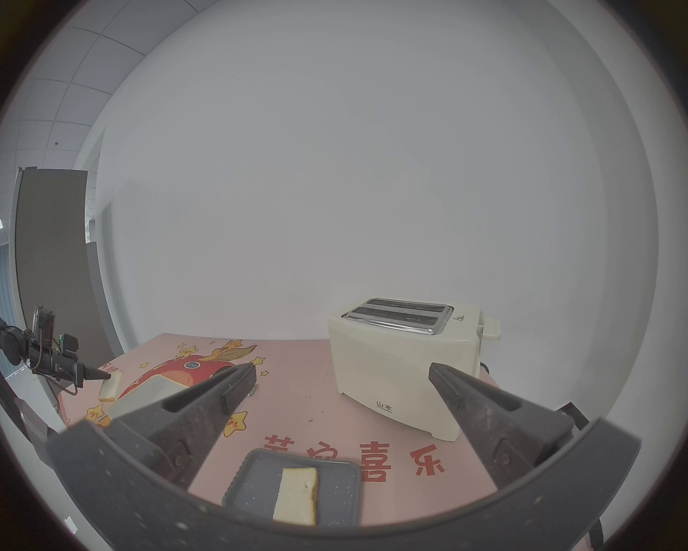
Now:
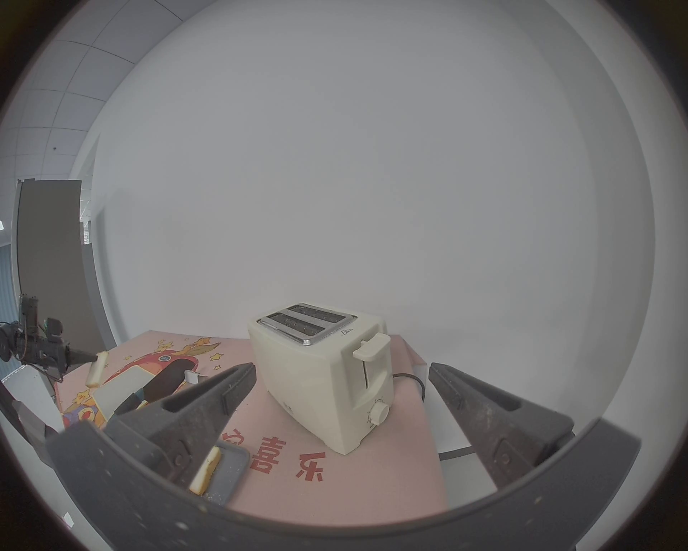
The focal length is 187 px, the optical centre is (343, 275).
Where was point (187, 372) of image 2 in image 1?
hidden
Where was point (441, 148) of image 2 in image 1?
[472, 163]
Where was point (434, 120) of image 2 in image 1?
[465, 136]
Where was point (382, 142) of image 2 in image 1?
[420, 155]
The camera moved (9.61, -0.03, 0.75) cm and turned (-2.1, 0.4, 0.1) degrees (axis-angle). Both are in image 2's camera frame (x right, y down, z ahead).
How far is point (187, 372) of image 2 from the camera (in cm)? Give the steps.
Match in image 1: hidden, so can't triangulate
Depth by eye ≈ 31.0 cm
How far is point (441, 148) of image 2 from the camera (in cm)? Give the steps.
Match in image 1: (472, 163)
Lens distortion: too large to triangulate
Depth by eye ≈ 36.7 cm
